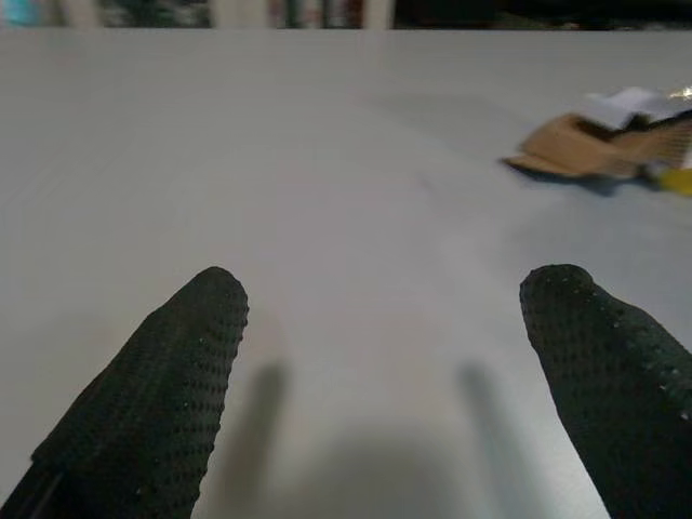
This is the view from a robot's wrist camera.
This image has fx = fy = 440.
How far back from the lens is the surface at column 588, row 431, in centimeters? Roughly 7.7 cm.
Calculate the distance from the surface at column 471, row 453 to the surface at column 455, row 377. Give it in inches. Roughly 1.4 in.
